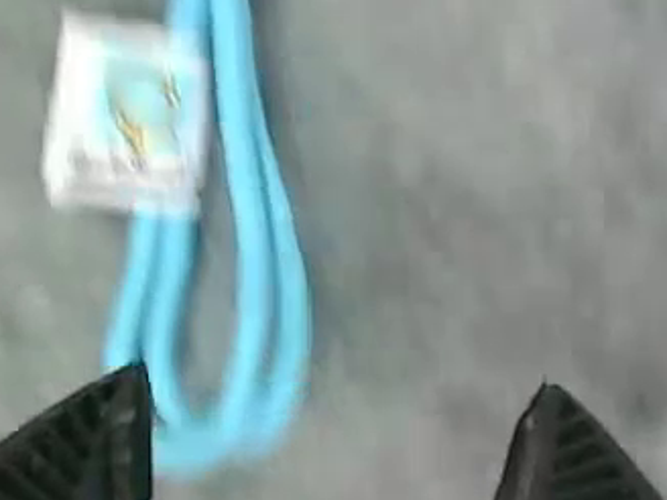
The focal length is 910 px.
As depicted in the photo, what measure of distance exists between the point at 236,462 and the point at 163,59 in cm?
8.4

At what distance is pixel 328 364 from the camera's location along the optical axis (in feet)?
0.617

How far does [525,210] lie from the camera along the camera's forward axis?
18.8cm

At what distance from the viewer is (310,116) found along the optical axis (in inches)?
6.92

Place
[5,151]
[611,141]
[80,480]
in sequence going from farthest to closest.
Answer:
[611,141] > [5,151] > [80,480]

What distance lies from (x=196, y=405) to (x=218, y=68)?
6.8 centimetres

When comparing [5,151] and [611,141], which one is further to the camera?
[611,141]

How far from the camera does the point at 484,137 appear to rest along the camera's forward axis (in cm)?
18.3

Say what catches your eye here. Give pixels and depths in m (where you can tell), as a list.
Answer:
- blue pull cord (226,314)
- small square tag (129,137): 0.168 m

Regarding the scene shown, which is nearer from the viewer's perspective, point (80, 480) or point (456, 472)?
point (80, 480)

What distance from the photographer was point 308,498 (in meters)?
0.194

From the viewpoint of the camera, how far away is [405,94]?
7.02 inches

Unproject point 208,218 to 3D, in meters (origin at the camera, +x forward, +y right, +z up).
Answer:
(0.177, -0.024, 0.006)

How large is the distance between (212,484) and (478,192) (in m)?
0.081

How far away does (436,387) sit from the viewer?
193mm

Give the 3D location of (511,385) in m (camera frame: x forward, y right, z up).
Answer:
(0.196, 0.037, -0.028)

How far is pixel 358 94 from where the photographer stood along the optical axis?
6.95 inches

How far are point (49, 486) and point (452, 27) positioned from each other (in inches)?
4.60
